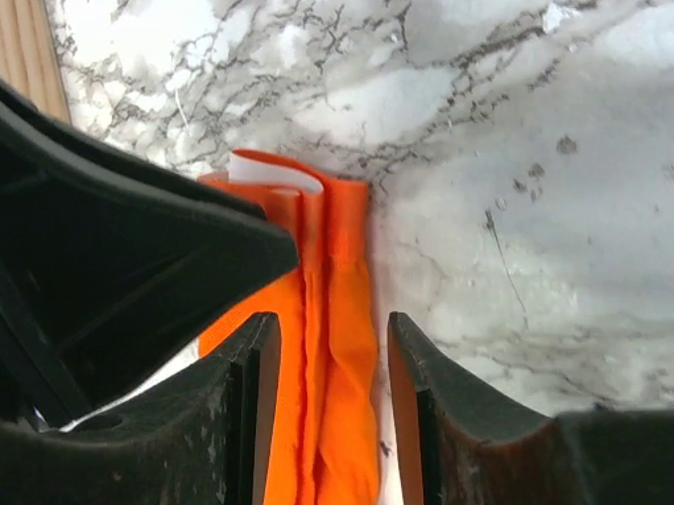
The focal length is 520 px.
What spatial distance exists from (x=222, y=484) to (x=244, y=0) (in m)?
0.206

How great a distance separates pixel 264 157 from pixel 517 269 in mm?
112

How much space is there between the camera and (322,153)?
0.721 feet

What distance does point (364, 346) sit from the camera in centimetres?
21.2

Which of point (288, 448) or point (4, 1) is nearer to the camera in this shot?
point (288, 448)

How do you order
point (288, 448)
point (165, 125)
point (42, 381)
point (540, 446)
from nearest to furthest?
1. point (540, 446)
2. point (42, 381)
3. point (288, 448)
4. point (165, 125)

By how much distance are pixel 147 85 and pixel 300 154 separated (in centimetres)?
12.1

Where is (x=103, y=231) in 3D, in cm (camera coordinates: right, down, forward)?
(-5.9, -0.5, 13.1)

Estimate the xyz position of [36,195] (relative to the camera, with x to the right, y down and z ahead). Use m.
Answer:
(-0.067, -0.013, 0.116)

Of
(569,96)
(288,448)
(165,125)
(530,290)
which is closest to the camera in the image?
(569,96)

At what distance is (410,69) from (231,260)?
92mm

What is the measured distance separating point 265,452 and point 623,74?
0.138 m

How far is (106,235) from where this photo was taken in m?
0.132

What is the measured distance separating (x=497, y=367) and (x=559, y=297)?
3.8cm

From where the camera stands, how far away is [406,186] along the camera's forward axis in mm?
196

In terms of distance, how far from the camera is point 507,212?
17.2 cm

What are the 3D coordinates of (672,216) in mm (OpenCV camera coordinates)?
(94, -10, 141)

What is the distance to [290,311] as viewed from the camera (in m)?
0.207

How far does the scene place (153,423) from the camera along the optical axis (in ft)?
0.232

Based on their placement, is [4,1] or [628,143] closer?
[628,143]

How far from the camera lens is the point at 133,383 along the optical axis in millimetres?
146

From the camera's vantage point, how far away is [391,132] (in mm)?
195
